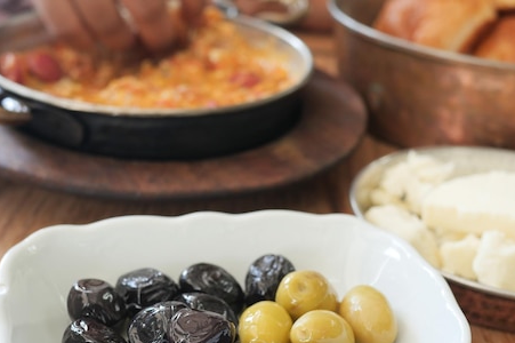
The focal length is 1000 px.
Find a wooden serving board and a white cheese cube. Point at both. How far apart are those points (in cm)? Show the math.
Wooden serving board: pixel (160, 176), depth ≈ 45.5 cm
White cheese cube: pixel (407, 230), depth ≈ 41.3 cm
Gap in the image plane ≈ 10.7 cm
Depth gap = 45.5 - 41.3 = 4.2 cm
Total distance = sqrt(gap in the image plane^2 + depth gap^2) = sqrt(10.7^2 + 4.2^2) = 11.5 cm
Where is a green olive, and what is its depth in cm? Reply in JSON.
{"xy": [369, 318], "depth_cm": 35.8}
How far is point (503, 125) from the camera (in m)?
0.495
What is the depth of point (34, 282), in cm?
36.9
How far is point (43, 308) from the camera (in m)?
0.366
